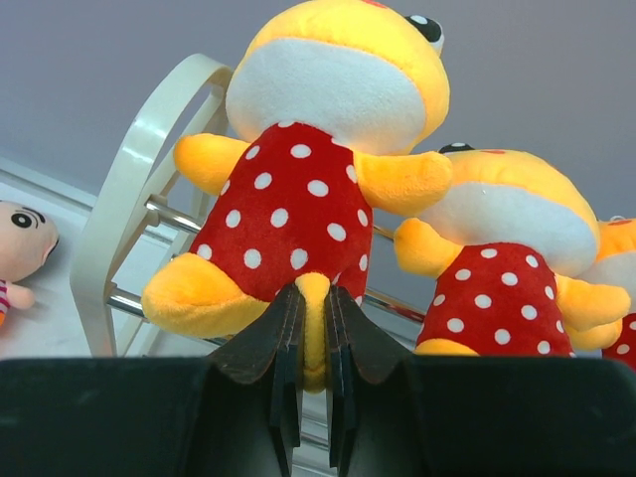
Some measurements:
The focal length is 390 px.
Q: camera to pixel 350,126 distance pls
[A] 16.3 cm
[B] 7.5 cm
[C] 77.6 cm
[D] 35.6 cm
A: [A]
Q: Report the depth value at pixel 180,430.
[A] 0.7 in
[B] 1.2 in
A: [B]
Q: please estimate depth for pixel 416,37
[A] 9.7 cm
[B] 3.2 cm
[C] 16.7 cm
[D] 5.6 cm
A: [C]
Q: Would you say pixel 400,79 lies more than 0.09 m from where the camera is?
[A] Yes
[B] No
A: [A]
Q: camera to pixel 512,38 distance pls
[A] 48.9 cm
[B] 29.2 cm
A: [B]
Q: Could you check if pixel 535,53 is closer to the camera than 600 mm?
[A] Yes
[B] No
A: [A]
